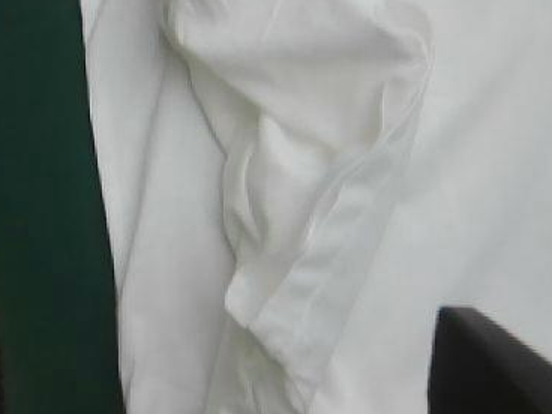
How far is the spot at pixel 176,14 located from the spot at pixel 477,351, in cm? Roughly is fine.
Approximately 22 cm.
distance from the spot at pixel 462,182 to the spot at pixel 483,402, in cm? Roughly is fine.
approx 23 cm
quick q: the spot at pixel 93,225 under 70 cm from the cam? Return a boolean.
True
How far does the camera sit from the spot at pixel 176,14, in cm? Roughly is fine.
I'd say 29 cm.
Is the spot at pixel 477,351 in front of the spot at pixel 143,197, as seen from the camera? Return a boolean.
True
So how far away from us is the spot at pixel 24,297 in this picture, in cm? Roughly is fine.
Estimated at 31 cm.
